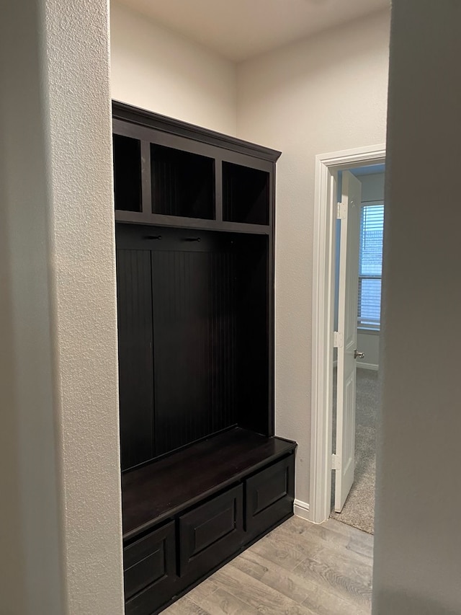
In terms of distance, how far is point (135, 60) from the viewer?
2414 millimetres

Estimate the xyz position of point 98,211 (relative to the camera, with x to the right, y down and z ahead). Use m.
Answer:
(-0.35, -0.25, 1.23)

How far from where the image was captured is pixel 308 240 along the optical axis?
2.79 meters

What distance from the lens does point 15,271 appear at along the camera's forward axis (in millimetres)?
1317

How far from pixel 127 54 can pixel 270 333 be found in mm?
1754

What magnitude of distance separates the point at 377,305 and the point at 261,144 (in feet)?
13.6

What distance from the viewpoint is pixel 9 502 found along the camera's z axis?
1474mm

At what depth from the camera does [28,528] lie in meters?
1.38

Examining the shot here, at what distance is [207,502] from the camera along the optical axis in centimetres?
236

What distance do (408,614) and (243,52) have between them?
117 inches

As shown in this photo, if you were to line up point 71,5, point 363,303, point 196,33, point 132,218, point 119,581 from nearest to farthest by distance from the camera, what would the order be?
point 71,5
point 119,581
point 132,218
point 196,33
point 363,303

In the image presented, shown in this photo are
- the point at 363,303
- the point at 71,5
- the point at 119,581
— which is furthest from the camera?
the point at 363,303

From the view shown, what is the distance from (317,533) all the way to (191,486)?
0.94 metres

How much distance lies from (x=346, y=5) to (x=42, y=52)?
72.0 inches

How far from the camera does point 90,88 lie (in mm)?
1194

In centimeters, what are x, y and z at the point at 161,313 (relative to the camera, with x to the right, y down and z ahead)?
(-39, 4, 261)

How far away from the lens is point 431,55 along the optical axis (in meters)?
0.55

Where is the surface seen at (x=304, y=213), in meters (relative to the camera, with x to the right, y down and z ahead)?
(0.44, -0.56, 2.80)

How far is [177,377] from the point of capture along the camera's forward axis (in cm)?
273

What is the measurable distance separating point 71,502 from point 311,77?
8.22 ft

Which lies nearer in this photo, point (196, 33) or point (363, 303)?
point (196, 33)

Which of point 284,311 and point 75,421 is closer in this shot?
point 75,421
